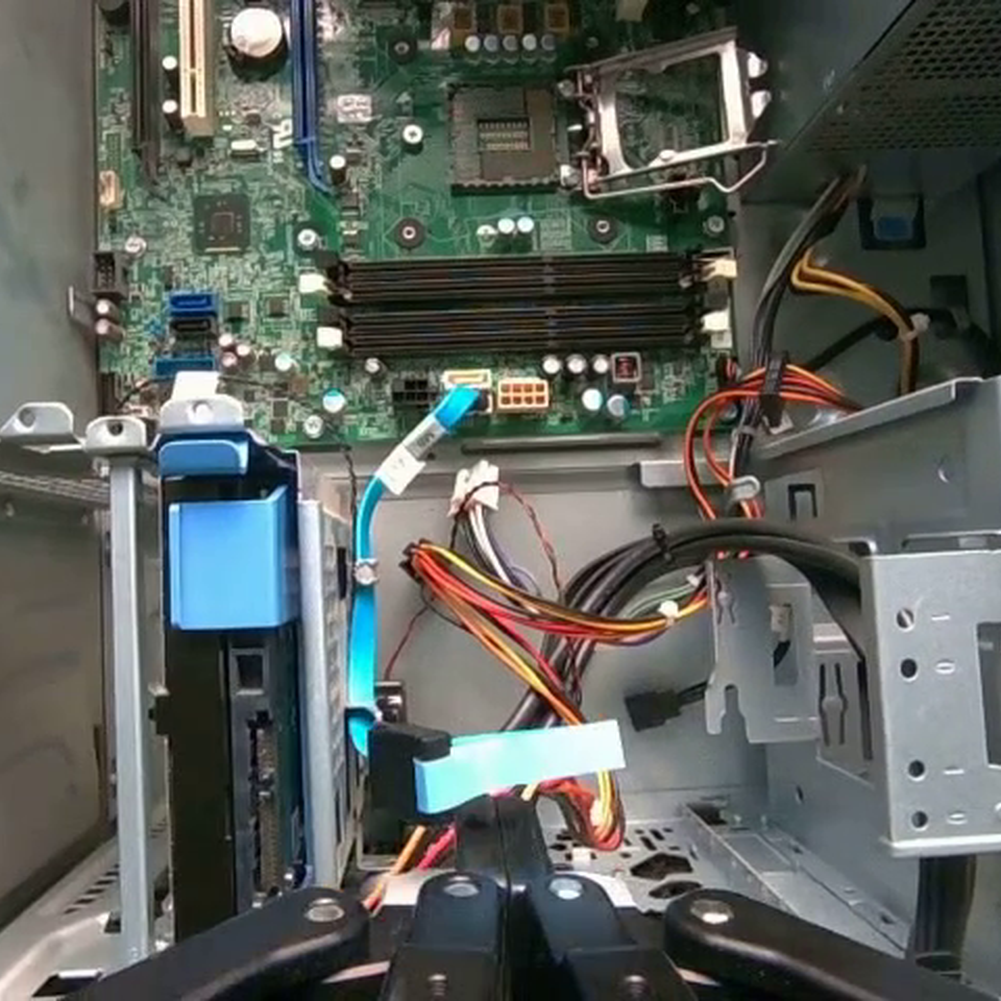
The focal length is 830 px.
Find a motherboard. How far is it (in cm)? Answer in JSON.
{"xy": [349, 224], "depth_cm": 31.7}
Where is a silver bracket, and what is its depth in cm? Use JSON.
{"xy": [607, 176], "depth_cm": 31.2}
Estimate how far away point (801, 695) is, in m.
0.269
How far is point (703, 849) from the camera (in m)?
0.282
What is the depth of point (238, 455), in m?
0.166
